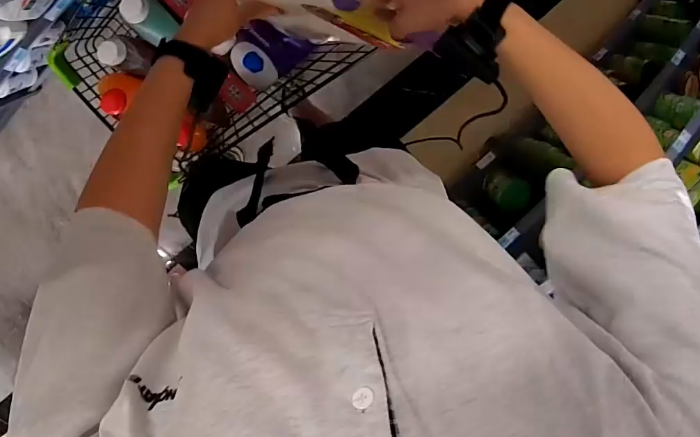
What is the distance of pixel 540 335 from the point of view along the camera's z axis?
22.2 cm

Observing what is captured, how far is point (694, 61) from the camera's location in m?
1.224

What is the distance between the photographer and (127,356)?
0.240 metres

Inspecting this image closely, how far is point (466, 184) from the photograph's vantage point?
1687 mm

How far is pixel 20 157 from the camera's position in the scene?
1.302 m

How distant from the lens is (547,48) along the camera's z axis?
1.056ft

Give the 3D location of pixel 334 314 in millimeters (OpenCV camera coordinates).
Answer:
(-8, 55, 240)

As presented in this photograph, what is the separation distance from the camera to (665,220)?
247 mm

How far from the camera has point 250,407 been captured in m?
0.192

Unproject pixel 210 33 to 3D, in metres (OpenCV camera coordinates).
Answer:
(-0.154, -0.201, 0.422)

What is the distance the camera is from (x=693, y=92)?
3.980 feet

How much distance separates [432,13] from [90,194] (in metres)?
0.375

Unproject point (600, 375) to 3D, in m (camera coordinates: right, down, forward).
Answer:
(0.135, 0.091, 0.194)
